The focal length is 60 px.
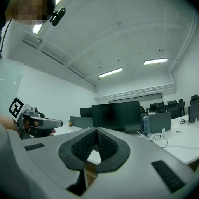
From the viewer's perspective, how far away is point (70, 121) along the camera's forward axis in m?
1.446

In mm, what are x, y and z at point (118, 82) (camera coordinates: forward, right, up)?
(3893, 1339, 1167)

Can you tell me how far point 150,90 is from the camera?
9.149ft

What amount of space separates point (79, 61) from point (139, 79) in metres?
3.631

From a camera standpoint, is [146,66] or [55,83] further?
[146,66]

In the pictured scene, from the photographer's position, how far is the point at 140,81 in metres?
3.160

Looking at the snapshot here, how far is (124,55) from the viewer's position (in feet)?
7.644

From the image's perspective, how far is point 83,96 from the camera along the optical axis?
3.479 m

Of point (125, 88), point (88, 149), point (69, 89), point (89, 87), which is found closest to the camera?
point (88, 149)

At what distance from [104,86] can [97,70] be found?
145.3cm

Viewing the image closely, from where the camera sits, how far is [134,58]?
2409 millimetres

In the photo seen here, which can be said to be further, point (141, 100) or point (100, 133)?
point (141, 100)

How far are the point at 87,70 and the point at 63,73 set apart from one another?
1.442m

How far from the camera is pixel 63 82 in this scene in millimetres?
2465

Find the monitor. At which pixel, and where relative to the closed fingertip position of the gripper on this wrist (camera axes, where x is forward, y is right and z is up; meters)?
(116, 116), offset (0.596, 0.218, -0.157)

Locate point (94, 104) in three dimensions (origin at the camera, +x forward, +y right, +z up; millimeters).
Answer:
(4307, -358, -361)

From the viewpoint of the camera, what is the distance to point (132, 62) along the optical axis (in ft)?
8.657

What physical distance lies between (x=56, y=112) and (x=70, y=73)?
2.163m
